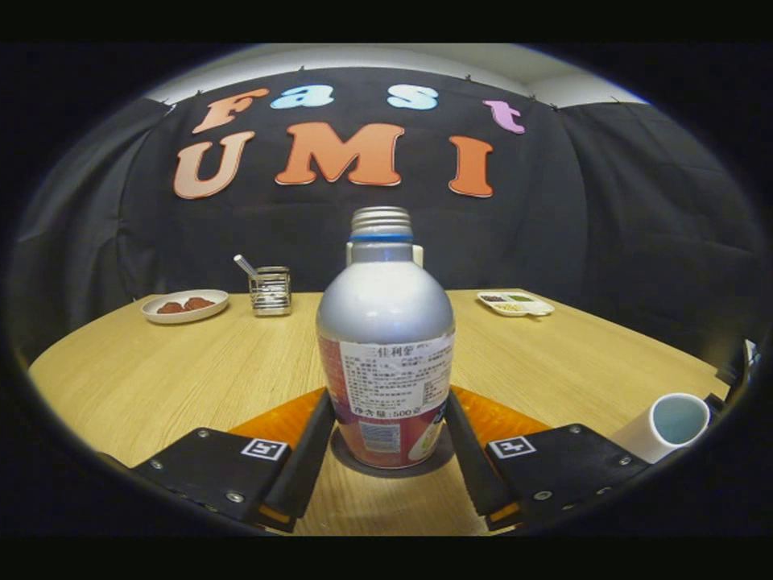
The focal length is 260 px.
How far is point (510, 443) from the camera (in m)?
0.071
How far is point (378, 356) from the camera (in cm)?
10.1
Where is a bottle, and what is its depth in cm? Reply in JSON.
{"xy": [386, 327], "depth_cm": 9.9}
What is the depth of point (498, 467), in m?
0.060
